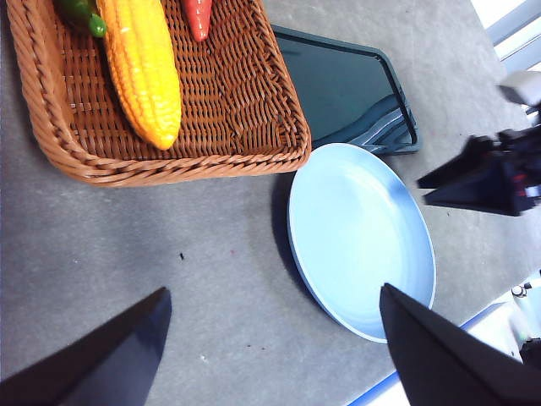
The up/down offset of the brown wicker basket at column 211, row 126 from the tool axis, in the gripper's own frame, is 1.7 cm up.
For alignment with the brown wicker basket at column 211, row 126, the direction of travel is left.
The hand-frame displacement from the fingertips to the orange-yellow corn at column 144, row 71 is 9.0 cm left, 6.3 cm up and 17.0 cm forward.
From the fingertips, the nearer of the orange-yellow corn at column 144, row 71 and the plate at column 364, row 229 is the orange-yellow corn.
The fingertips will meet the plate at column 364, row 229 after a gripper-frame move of 9.4 cm right, 10.2 cm down and 27.7 cm forward.
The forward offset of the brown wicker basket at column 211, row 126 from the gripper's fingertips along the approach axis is 23.4 cm.
